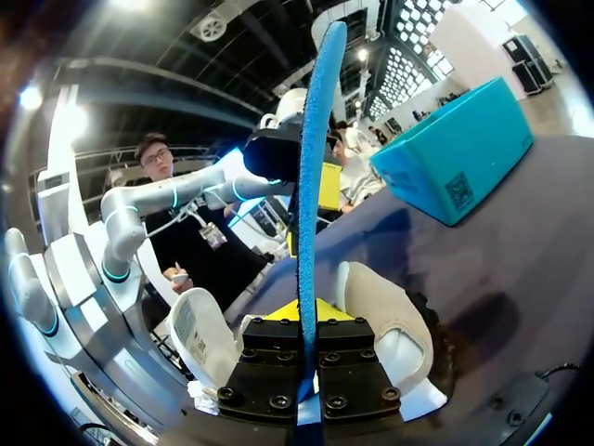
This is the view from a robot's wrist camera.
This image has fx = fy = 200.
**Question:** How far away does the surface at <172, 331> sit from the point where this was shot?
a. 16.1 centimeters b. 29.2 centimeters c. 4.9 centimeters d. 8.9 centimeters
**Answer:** d

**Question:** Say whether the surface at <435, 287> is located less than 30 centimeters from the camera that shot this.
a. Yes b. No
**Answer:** a

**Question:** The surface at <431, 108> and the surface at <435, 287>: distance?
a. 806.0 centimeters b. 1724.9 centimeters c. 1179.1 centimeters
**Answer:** a

